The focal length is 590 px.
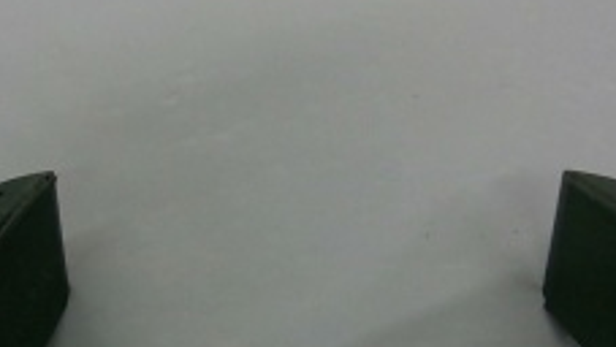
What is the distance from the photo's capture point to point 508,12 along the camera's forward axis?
0.463 ft

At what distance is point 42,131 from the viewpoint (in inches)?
4.57

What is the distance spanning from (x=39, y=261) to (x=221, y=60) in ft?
0.205

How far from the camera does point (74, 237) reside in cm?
11.0

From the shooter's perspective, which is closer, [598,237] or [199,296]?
[598,237]

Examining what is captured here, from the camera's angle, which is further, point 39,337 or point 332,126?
point 332,126

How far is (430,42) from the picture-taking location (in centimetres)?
13.5

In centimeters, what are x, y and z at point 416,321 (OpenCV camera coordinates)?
(1.9, 2.7, 10.9)

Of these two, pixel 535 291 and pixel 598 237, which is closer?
pixel 598 237

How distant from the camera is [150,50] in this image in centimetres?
12.6

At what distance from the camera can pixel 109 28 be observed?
0.128 m

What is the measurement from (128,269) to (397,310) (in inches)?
1.97

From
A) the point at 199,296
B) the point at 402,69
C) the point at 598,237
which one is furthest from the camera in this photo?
the point at 402,69

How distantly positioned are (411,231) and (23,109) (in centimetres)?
8.2

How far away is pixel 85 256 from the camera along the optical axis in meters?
0.108

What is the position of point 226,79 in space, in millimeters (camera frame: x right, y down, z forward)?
(-18, -20, 125)

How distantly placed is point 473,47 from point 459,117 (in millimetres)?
19

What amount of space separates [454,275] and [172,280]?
5.3cm

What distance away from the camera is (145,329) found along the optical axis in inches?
4.07

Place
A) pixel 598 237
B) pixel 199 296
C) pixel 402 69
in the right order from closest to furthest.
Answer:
pixel 598 237, pixel 199 296, pixel 402 69

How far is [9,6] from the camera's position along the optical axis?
0.127 meters

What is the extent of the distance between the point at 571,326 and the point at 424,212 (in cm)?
3.2

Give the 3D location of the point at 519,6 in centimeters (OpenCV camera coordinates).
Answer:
(4.9, -3.9, 14.2)
